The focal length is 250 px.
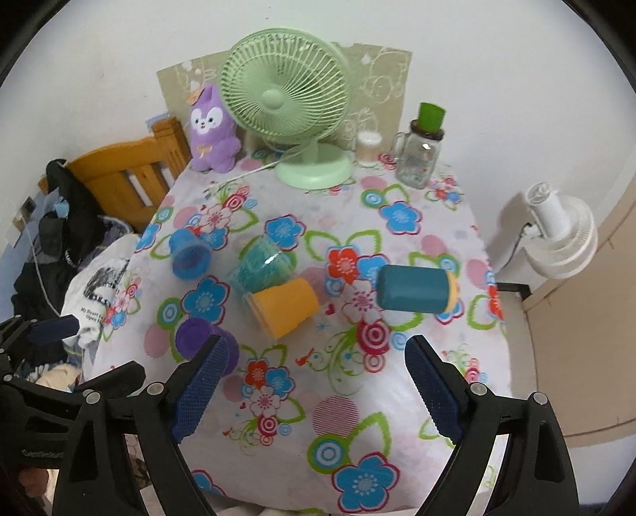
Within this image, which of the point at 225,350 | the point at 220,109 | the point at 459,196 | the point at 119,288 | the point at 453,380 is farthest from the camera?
the point at 459,196

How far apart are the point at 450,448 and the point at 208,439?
1.065 ft

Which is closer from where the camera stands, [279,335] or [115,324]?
[279,335]

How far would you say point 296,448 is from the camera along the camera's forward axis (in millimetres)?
245

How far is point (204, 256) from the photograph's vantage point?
37.5 centimetres

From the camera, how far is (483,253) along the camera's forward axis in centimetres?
39.3

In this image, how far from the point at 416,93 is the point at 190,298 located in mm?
620

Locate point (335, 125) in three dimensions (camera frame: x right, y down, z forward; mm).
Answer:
(31, -232, 337)

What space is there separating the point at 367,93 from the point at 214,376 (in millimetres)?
578

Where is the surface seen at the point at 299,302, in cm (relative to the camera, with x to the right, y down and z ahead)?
(-1.9, 3.8, 29.6)

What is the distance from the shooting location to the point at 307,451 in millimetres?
243

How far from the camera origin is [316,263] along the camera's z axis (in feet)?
1.26

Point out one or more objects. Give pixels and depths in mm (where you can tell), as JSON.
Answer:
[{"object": "orange cup", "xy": [284, 308], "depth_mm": 284}, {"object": "dark teal cup", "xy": [415, 289], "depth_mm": 303}, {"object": "clear teal cup", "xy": [262, 267]}, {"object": "blue cup", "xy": [189, 256], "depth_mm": 374}, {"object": "purple cup", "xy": [199, 337]}]

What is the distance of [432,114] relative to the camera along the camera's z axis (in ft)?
1.12

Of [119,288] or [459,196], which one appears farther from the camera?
[459,196]

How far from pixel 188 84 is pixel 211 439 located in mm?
718

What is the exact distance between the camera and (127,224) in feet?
2.55

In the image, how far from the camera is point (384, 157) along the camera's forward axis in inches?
21.51
